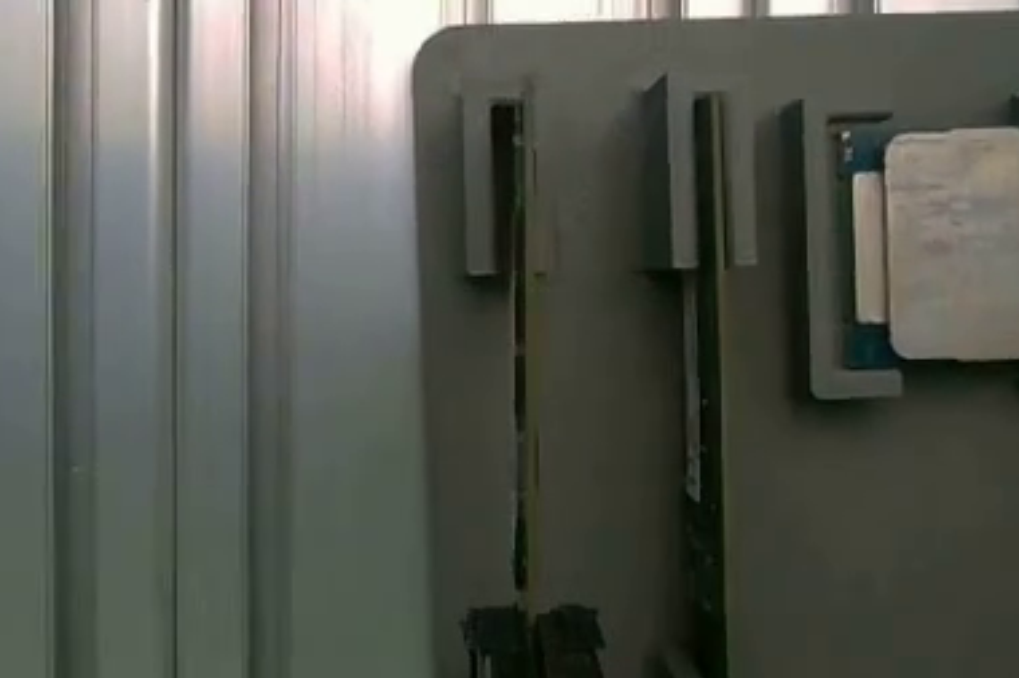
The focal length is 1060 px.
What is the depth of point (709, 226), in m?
0.185
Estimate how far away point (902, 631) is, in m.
0.210
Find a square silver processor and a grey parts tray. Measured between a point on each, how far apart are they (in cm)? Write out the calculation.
Square silver processor: pixel (996, 210), depth ≈ 19.6 cm
Grey parts tray: pixel (961, 545), depth ≈ 21.0 cm
Gap in the image plane ≈ 6.6 cm
Depth gap = 21.0 − 19.6 = 1.4 cm
Distance = √(gap in the image plane² + depth gap²) = √(6.6² + 1.4²) = 6.7 cm
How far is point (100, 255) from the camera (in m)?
0.214
